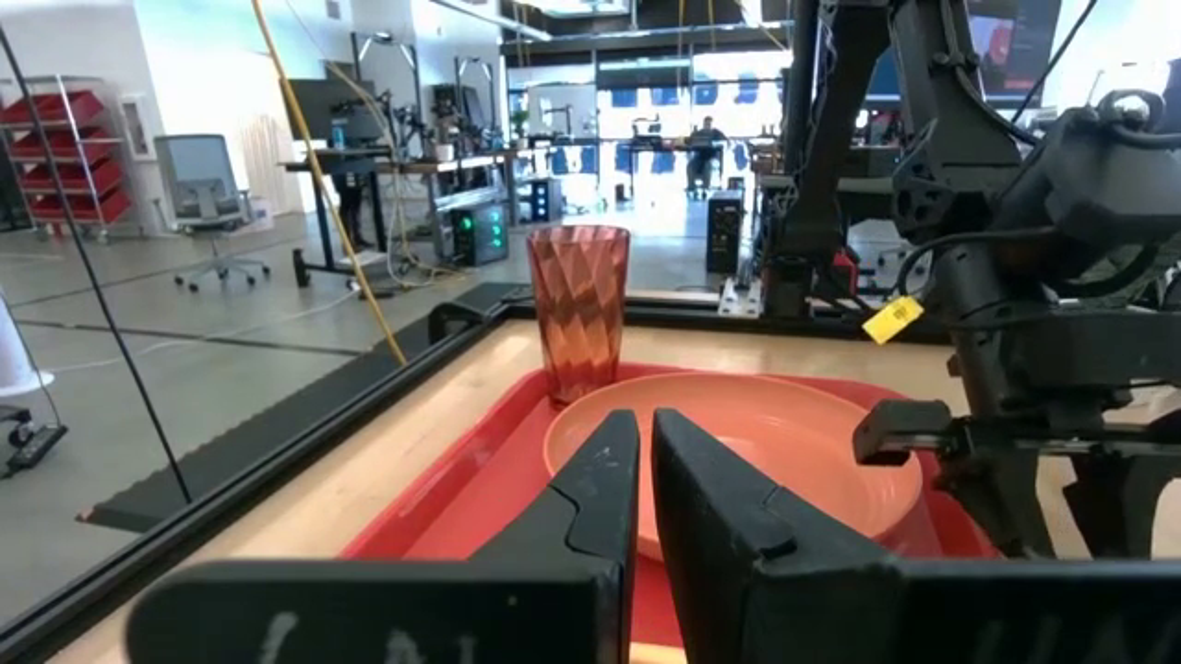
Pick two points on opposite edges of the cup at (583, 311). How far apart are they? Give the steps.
True size ~ 7.4 cm
Edges: (537, 318), (623, 306)
Apparent size = sqrt((623 - 537)**2 + (318 - 306)**2) = 87 px
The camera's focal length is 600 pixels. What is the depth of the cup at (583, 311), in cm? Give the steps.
Depth = focal length * true size / apparent size = 600 * 7.4 / 87 = 51.0 cm
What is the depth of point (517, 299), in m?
0.811
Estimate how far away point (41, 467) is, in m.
2.081
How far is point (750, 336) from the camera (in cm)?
71.4
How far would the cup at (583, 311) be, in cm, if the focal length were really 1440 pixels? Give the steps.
Depth = focal length * true size / apparent size = 1440 * 7.4 / 87 = 122.5 cm
